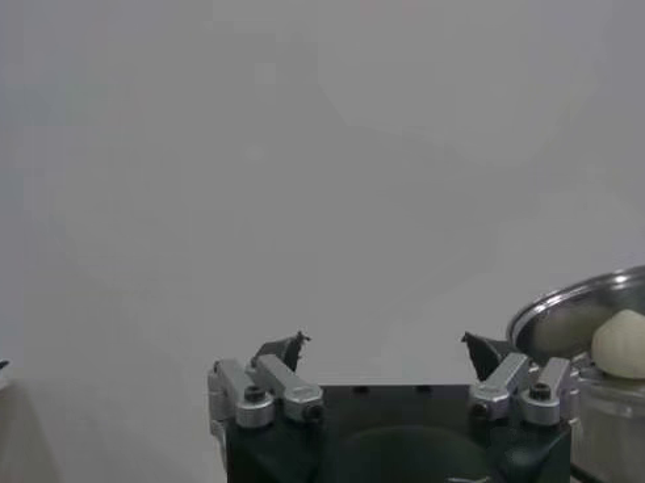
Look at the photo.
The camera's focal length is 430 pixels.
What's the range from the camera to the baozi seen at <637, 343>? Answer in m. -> 0.355 m
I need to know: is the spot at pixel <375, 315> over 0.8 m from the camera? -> no
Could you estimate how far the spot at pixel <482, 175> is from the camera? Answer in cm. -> 59.7 cm
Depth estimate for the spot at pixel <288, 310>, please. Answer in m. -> 0.652 m
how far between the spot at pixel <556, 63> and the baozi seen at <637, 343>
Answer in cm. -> 39.7 cm
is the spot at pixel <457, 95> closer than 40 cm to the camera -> no
